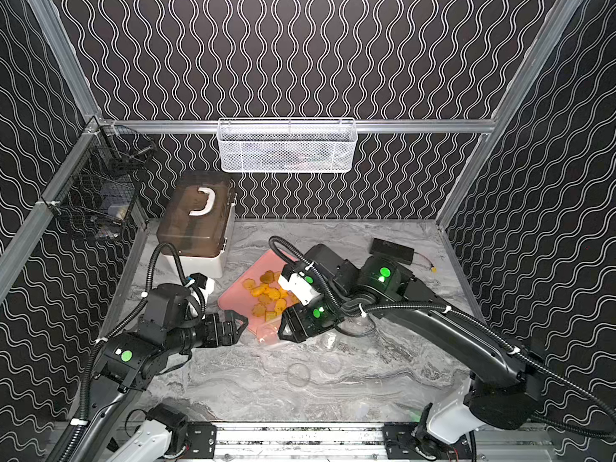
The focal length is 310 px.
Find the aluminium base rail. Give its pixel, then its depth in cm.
(200, 441), 75.7 cm
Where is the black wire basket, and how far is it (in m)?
(95, 191), 0.956 m
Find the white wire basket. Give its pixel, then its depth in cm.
(274, 141), 60.8 cm
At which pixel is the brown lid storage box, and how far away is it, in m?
(196, 221), 1.087 m
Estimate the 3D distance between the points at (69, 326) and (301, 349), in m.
0.63
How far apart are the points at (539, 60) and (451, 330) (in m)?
0.82
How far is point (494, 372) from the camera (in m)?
0.42
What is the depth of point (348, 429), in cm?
78.8
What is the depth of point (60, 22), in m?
0.75
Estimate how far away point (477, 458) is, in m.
0.71
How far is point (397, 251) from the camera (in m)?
1.12
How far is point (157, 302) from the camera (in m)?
0.50
